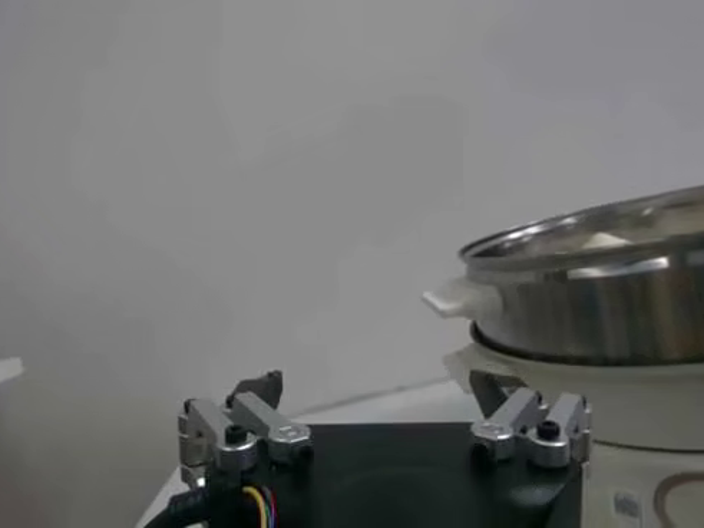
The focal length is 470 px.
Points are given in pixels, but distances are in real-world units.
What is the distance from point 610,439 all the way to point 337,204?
0.48m

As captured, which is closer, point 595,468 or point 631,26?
point 595,468

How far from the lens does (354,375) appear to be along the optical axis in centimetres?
72.3

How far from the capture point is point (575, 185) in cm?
69.6

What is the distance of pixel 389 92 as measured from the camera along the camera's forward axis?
26.45 inches

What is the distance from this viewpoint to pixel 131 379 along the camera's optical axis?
0.71 m

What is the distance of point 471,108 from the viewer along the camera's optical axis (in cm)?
67.8

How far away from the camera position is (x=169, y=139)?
66.7 cm

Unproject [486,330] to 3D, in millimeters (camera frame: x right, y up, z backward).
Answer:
(105, -52, -365)

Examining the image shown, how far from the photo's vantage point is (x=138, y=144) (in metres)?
0.67

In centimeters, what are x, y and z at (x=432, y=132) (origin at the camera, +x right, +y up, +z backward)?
(11.6, 18.9, -68.1)

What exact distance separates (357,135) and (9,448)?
71.1cm

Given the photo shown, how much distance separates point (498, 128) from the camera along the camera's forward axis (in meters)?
0.68

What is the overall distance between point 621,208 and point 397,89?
339mm

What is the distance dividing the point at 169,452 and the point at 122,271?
0.29 m

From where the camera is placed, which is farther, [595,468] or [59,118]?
[59,118]

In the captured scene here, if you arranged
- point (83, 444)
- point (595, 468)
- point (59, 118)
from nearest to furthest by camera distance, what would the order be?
point (595, 468)
point (59, 118)
point (83, 444)

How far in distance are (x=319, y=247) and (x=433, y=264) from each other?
173mm

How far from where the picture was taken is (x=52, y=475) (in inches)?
28.51

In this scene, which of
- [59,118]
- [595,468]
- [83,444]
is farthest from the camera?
[83,444]

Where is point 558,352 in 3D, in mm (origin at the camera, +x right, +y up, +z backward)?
(132, -56, -299)

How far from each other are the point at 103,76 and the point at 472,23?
20.56 inches

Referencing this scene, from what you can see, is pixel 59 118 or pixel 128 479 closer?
pixel 59 118
